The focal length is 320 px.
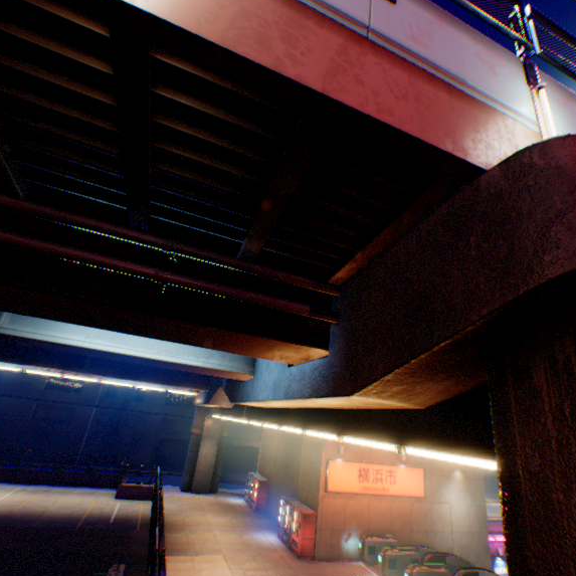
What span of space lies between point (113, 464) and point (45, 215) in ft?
132

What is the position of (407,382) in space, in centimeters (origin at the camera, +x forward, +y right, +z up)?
(445, 168, -133)

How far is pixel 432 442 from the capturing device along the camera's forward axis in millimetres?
4999

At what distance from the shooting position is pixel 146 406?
37.5 metres

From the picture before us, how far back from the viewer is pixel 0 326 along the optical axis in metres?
8.81

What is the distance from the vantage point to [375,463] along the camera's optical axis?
62.2 ft

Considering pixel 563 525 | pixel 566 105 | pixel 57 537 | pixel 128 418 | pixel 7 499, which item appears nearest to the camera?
pixel 563 525

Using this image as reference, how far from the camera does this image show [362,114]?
3096mm

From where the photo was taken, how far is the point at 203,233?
5.81m

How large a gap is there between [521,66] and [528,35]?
1.85 feet

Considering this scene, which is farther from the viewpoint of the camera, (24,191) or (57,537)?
(57,537)

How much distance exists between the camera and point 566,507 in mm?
2514

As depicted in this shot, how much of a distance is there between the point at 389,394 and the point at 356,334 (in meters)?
1.03

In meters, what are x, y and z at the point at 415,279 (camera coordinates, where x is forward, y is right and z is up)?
(4.11, 1.64, 0.09)

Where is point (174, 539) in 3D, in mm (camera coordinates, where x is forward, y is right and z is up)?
(16809, -5951, -13222)

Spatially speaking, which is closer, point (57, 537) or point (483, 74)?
point (483, 74)

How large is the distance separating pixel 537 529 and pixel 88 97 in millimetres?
5982

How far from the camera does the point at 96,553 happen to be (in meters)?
14.3

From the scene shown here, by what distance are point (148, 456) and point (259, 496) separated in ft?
59.2

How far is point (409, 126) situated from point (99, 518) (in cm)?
2456

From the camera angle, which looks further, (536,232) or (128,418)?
(128,418)

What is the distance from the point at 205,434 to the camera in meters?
28.4

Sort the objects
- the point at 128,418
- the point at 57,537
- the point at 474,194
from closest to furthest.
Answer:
the point at 474,194 < the point at 57,537 < the point at 128,418
